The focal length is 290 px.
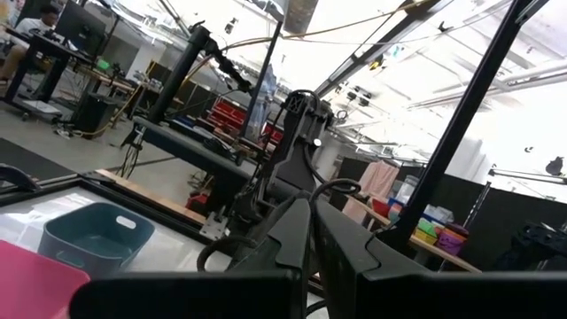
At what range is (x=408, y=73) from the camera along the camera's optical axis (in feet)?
13.494

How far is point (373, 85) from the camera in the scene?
4652mm

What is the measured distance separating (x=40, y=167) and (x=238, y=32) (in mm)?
3193

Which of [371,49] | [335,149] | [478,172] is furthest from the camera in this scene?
[335,149]

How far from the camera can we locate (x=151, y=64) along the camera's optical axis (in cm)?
444.9

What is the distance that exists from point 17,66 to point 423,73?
510.8 centimetres

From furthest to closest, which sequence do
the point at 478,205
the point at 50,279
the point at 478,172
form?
the point at 478,172 → the point at 478,205 → the point at 50,279

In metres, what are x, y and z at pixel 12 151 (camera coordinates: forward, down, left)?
(2.449, -0.088, 2.355)

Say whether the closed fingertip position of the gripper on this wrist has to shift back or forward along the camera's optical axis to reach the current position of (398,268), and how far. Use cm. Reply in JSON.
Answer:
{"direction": "back", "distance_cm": 5.1}

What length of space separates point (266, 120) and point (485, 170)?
340.9cm

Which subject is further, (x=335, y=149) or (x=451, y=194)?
(x=335, y=149)

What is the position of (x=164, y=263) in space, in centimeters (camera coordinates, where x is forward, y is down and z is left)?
(49.9, 17.7, 21.3)

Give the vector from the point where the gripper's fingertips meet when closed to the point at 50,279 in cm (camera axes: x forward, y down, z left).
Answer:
(17.5, 9.9, 24.7)

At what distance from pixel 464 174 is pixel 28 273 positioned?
4.106 metres

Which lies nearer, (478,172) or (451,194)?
(451,194)

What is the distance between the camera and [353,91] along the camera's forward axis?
4727mm

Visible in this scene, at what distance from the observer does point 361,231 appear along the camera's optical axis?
77mm

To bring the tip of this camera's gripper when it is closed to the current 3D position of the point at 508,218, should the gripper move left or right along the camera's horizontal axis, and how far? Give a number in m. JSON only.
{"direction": "right", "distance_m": 1.810}

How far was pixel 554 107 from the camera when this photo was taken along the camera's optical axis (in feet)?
10.256

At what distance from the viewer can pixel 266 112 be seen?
1.186m

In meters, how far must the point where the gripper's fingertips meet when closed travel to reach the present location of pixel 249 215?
0.555

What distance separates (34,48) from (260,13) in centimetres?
291.3

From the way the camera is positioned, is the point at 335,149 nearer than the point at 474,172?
No

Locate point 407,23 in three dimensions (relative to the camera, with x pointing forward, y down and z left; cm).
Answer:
(258.5, -125.9, -110.7)

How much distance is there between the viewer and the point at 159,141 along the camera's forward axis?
38.68 inches

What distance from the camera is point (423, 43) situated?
3.473 meters

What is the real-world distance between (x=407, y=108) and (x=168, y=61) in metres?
3.830
